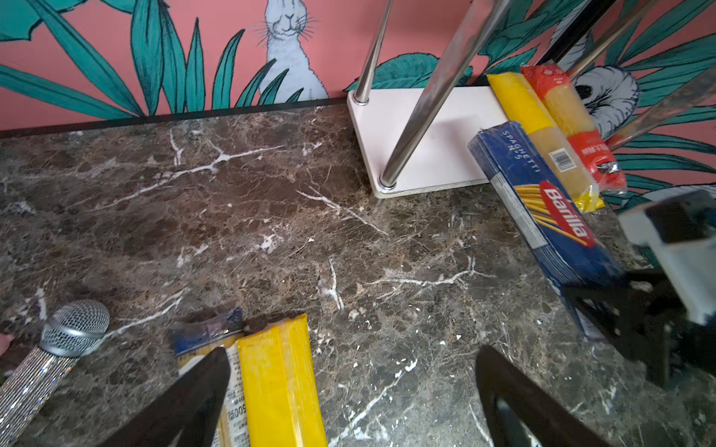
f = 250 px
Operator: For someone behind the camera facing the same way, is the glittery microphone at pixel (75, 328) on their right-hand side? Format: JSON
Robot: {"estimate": "no"}
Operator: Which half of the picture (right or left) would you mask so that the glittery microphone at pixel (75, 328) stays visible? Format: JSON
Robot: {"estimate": "right"}
